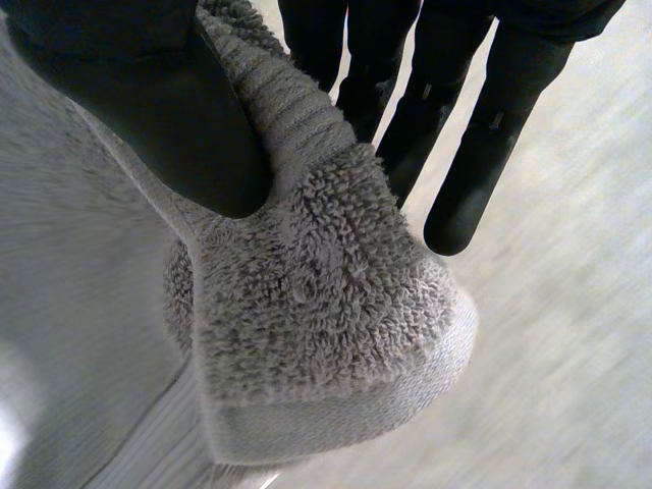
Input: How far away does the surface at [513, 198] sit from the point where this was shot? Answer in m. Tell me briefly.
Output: Looks like 0.511 meters.
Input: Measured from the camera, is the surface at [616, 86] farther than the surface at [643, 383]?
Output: yep
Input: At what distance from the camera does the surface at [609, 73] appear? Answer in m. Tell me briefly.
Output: About 0.551 meters.
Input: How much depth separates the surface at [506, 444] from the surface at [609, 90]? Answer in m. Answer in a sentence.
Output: The surface at [609, 90] is 0.111 meters farther back.
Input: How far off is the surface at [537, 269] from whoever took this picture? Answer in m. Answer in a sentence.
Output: The camera is 0.484 meters from the surface at [537, 269].
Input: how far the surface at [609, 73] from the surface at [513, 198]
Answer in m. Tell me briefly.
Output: About 0.238 meters, straight-line.
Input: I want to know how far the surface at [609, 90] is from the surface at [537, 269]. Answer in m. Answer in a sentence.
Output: It comes to 0.282 meters.
